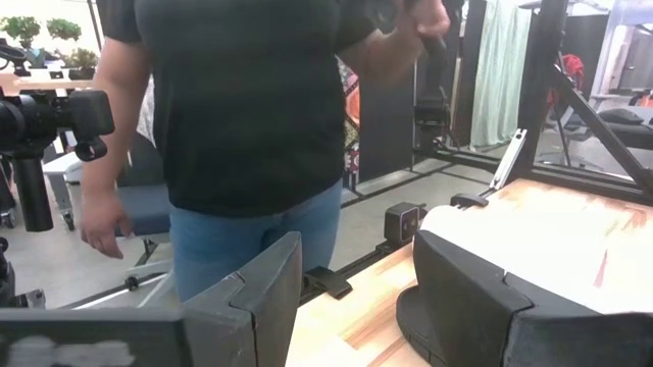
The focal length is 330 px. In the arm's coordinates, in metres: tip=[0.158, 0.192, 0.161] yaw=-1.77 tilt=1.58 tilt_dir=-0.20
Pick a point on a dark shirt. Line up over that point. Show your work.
Dark shirt: pixel (250, 100)
Where the gripper would land: below the image
Error right in the image ~ -0.128 m
Error up in the image ~ 0.405 m
Image right, in the arm's axes = (cos(yaw), sin(yaw)) = (cos(-1.77), sin(-1.77)) = (-0.198, -0.980)
Image up, in the arm's axes = (-sin(yaw), cos(yaw)) = (0.980, -0.198)
Move = error right * image right + error up * image up = -0.128 * (-0.198, -0.980) + 0.405 * (0.980, -0.198) = (0.422, 0.045) m
Goal = tip + move = (0.158, 0.192) + (0.422, 0.045) = (0.580, 0.237) m
Distance to move = sqrt(0.422**2 + 0.045**2) = 0.424 m
Lined up before moving (within 0.02 m)? 0.424 >= 0.02, so no
